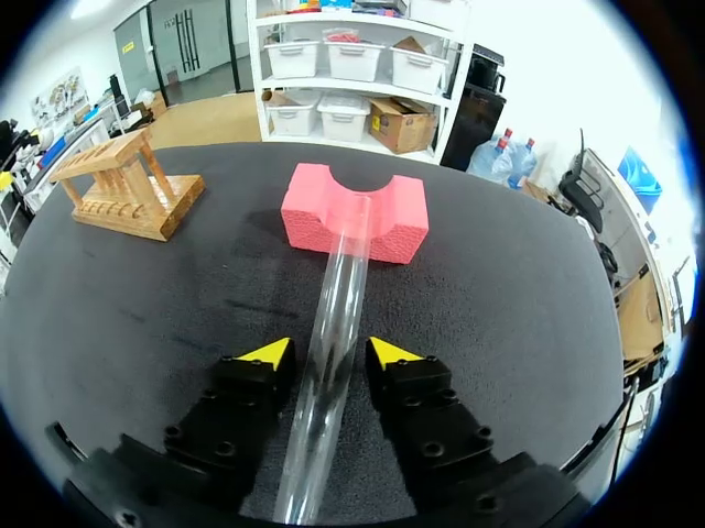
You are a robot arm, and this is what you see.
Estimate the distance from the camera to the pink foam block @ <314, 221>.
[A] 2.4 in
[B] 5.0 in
[B] 5.0 in
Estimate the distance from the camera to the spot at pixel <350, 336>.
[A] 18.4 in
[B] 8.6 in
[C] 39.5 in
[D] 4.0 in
[D] 4.0 in
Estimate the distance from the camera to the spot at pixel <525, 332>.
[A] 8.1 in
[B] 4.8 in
[B] 4.8 in
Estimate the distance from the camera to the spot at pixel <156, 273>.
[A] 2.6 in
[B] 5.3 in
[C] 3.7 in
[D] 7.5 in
[B] 5.3 in
